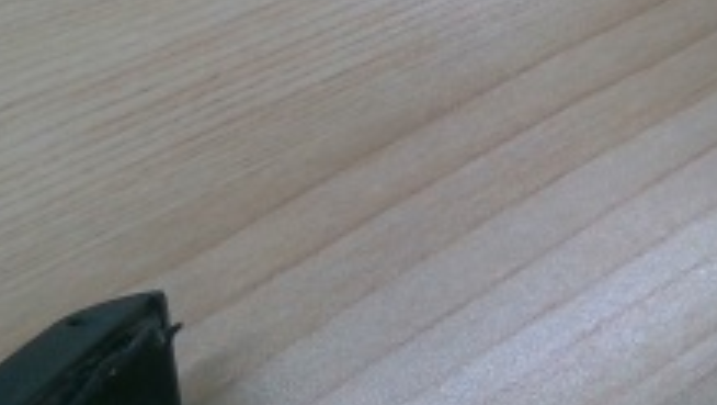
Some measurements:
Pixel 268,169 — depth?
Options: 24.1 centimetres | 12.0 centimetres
12.0 centimetres
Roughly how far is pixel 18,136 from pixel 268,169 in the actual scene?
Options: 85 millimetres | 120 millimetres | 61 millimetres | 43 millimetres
43 millimetres
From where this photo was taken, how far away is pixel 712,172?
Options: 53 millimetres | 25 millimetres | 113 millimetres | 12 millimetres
113 millimetres
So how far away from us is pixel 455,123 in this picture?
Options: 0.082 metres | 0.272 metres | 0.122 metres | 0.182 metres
0.122 metres
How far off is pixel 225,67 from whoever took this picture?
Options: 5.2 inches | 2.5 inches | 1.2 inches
5.2 inches
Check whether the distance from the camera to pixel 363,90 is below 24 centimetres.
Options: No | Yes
Yes
